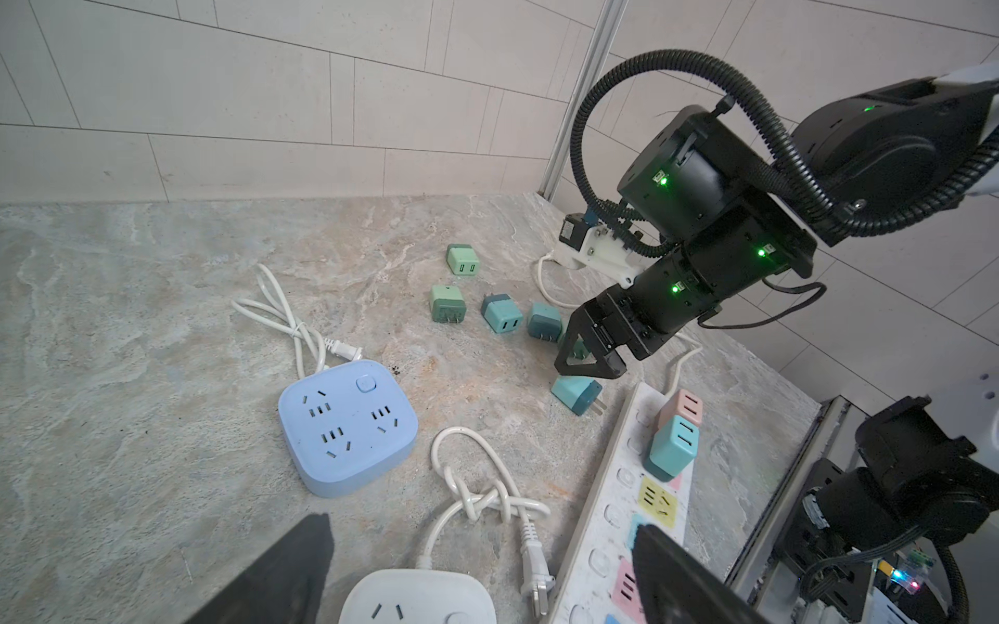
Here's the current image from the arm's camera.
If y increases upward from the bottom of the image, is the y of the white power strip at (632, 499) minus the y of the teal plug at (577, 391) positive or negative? Negative.
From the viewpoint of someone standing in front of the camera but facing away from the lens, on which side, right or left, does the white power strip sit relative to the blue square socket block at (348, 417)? Right.
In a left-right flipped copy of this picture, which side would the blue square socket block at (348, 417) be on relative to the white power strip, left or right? Right.
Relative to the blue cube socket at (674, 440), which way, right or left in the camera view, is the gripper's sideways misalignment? Left.
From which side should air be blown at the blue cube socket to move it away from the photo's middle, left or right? Left.
